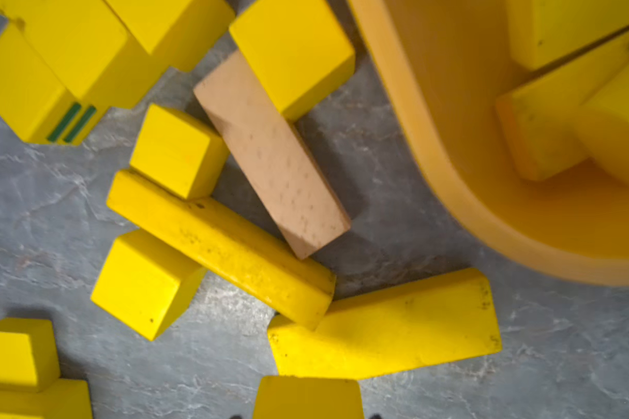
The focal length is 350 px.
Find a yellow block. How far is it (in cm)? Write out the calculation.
Pixel: (288, 33)
Opposite edges: (252, 69), (335, 17)
Apparent span = √((335 − 252)² + (69 − 17)²) = 98 px
Physical span ≈ 3.0 cm
Distance = focal length × physical span ÷ apparent span = 350 × 3.0 ÷ 98 = 10.7 cm
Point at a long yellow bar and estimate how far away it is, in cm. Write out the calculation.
Pixel: (198, 227)
Opposite edges: (115, 176), (328, 306)
Apparent span = √((328 − 115)² + (306 − 176)²) = 250 px
Physical span ≈ 8.9 cm
Distance = focal length × physical span ÷ apparent span = 350 × 8.9 ÷ 250 = 12.5 cm
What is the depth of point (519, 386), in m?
0.152
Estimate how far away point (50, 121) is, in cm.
13.3
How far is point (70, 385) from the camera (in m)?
0.180
